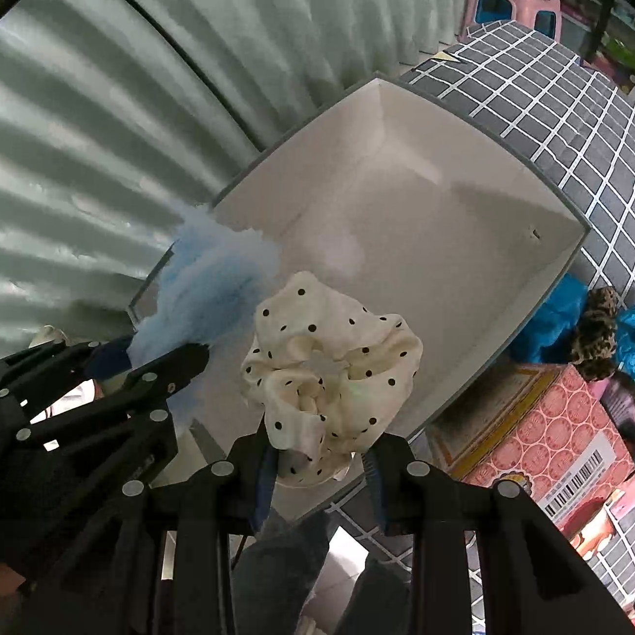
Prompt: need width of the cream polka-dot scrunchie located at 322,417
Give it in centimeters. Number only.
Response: 5.4

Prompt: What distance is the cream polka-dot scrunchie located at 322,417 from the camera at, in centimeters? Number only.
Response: 8.8

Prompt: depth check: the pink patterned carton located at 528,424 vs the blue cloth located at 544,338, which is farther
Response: blue cloth

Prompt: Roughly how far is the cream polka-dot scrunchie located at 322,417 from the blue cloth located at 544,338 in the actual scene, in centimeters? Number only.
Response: 19.1

